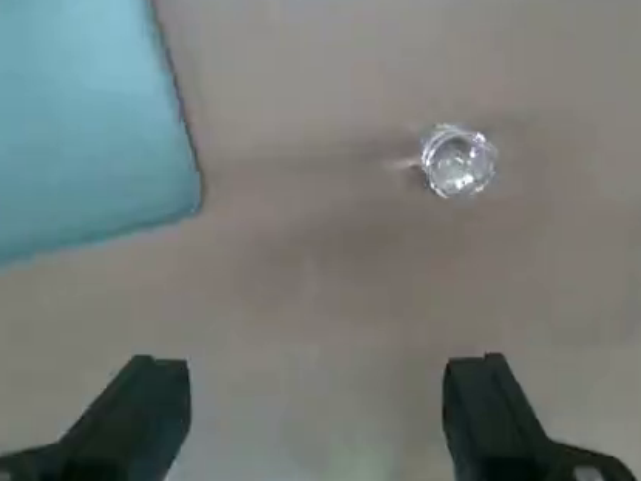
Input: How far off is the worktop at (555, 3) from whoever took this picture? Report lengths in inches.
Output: 21.6 in
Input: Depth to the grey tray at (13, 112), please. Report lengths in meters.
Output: 0.522 m
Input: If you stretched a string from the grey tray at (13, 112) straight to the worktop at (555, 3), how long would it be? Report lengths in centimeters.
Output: 49.7 cm
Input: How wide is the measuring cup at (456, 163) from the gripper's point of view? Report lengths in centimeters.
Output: 7.2 cm
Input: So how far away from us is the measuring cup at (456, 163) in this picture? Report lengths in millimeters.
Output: 577 mm
